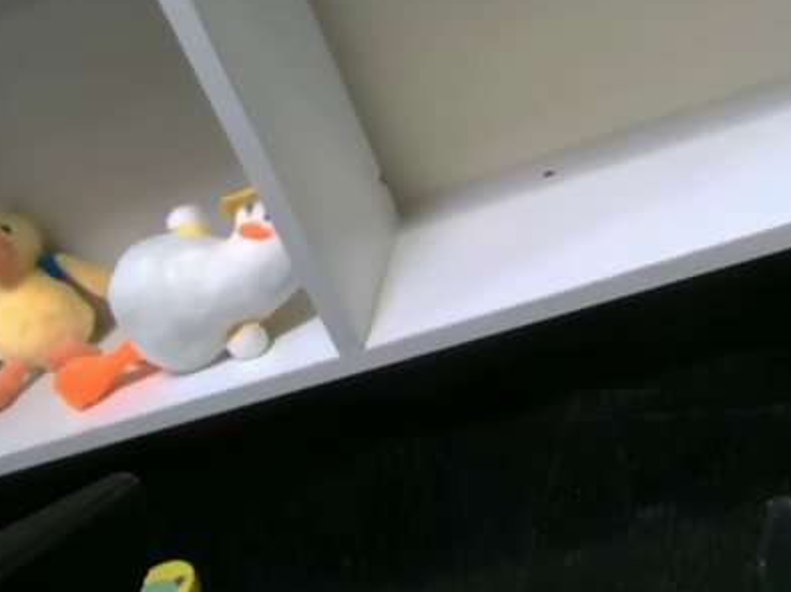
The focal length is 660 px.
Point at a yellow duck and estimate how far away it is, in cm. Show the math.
Position in the image: (33, 314)
Edge pixels: (13, 400), (34, 225)
Size in pixels = sqrt((34 - 13)^2 + (400 - 225)^2) = 176 px
True size: about 11.7 cm
Depth = focal length * true size / size in pixels = 660 * 11.7 / 176 = 43.9 cm
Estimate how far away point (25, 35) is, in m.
0.401
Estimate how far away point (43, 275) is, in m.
0.440
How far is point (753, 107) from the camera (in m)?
0.422
